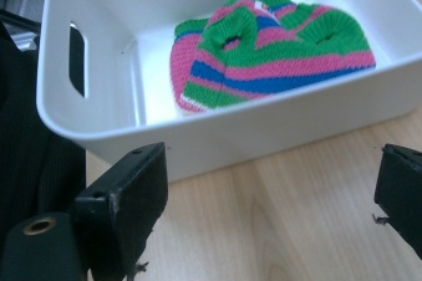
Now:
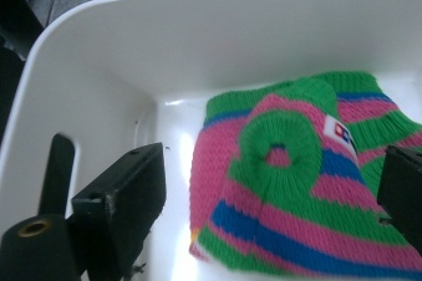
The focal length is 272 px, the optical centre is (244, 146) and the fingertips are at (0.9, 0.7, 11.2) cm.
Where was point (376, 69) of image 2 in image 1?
out of view
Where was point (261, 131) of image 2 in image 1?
[216, 33]
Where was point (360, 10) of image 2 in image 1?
out of view
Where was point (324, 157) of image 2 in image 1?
[258, 21]
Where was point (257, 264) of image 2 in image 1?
[227, 97]
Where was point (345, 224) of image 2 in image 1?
[281, 54]
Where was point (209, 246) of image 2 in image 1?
[192, 93]
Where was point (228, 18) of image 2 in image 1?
out of view
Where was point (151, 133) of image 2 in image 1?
[135, 58]
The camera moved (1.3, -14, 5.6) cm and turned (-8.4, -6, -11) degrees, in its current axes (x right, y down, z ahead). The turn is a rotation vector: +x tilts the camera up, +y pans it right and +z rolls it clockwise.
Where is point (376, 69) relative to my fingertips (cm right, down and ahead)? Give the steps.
Same point in image 1: out of view, so can't triangulate
Estimated depth ≈ 21.2 cm
Right of the camera = (x - centre x) × depth / focal length = (376 - 244) × 21.2 / 272 = 10.3 cm
Down from the camera = (y - centre y) × depth / focal length = (69 - 146) × 21.2 / 272 = -6.0 cm
From the fingertips = (right, down, depth) - fingertips = (10.3, -6.0, 21.2) - (0.9, 0.7, 11.2) = (9.4, -6.7, 10.0) cm
Is that point where the fingertips would close? no
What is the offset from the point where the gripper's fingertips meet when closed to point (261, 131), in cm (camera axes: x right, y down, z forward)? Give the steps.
Same point in image 1: (216, 33)
Lens distortion: small
With the camera's turn undone = (216, 33) rotated by (8.4, 6, 11) degrees = (271, -18)
Shift in y = -18 - 131 = -149 px
Pixels from centre = -18 - 146 = -164 px
Depth = (focal length × move down - pixels from centre × move ahead) / shift = (272 × (-14) - (-164) × 5.6) / (-149) = (-3808 - (-918.4)) / (-149) = -2889.6 / (-149) = 19.4 cm
Right of the camera = (x - centre x) × depth / focal length = (261 - 244) × 19.4 / 272 = 1.2 cm
Down from the camera = (y - centre y) × depth / focal length = (131 - 146) × 19.4 / 272 = -1.1 cm
From the fingertips = (right, down, depth) - fingertips = (1.2, -1.1, 19.4) - (0.9, 0.7, 11.2) = (0.3, -1.8, 8.2) cm
Is that point where the fingertips would close? no
